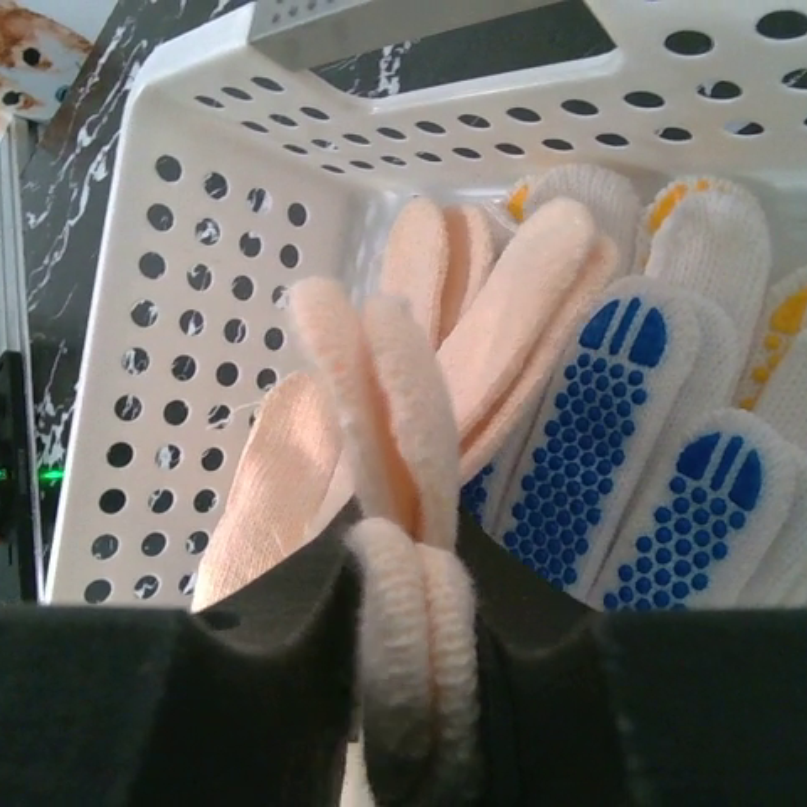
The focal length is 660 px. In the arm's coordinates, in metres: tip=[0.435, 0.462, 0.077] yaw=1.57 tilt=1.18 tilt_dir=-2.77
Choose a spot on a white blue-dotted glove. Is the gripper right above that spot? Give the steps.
White blue-dotted glove: at (601, 439)
Where the gripper would land: (526, 503)
Offset right in the picture: about 0.039 m
Offset up in the picture: about 0.012 m
Picture right, in the arm's axes = (cos(yaw), sin(yaw)) = (cos(1.57), sin(1.57)) = (0.001, 1.000)
Picture up, in the arm's axes = (-sin(yaw), cos(yaw)) = (-1.000, 0.001)
Move = offset right * picture right + offset up * picture up = 0.039 * (0.001, 1.000) + 0.012 * (-1.000, 0.001) = (-0.012, 0.039) m
Target = tip + move = (0.435, 0.462) + (-0.012, 0.039) = (0.423, 0.501) m
Distance to move = sqrt((-0.012)^2 + 0.039^2) = 0.041 m
Lined up (within 0.02 m)? 0.041 >= 0.02, so no
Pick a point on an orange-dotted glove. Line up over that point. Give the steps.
Orange-dotted glove: at (794, 320)
Where the gripper would land: (526, 503)
Offset right in the picture: about 0.074 m
Offset up in the picture: about 0.034 m
Picture right, in the arm's axes = (cos(yaw), sin(yaw)) = (cos(1.57), sin(1.57)) = (0.001, 1.000)
Picture up, in the arm's axes = (-sin(yaw), cos(yaw)) = (-1.000, 0.001)
Move = offset right * picture right + offset up * picture up = 0.074 * (0.001, 1.000) + 0.034 * (-1.000, 0.001) = (-0.034, 0.074) m
Target = tip + move = (0.435, 0.462) + (-0.034, 0.074) = (0.401, 0.536) m
Distance to move = sqrt((-0.034)^2 + 0.074^2) = 0.081 m
Lined up before the move (within 0.02 m)? 0.081 >= 0.02, so no
